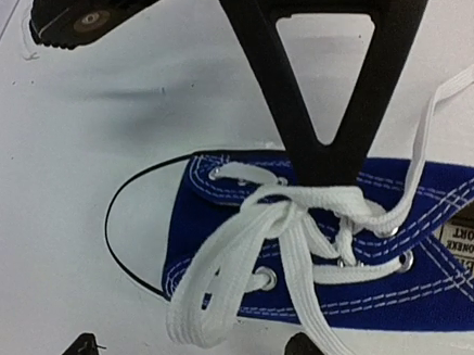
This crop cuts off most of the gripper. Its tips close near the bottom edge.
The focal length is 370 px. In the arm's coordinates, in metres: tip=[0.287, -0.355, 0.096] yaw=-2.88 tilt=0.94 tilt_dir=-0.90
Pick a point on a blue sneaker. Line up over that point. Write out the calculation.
Blue sneaker: at (375, 268)
Spot straight below the gripper: (288, 327)
Gap right in the picture ≈ 0.047 m
Gap up in the picture ≈ 0.022 m
Picture right, in the arm's axes = (cos(yaw), sin(yaw)) = (cos(-2.88), sin(-2.88)) = (-0.966, -0.259)
Picture up, in the arm's axes = (-sin(yaw), cos(yaw)) = (0.259, -0.966)
Move = gap right * picture right + gap up * picture up = 0.047 * (-0.966, -0.259) + 0.022 * (0.259, -0.966) = (-0.040, -0.033) m
Target = tip + move = (0.287, -0.355) + (-0.040, -0.033) = (0.247, -0.388) m
Distance to move = sqrt((-0.040)^2 + (-0.033)^2) = 0.052 m
Lined up before moving (within 0.02 m)? 0.052 >= 0.02, so no
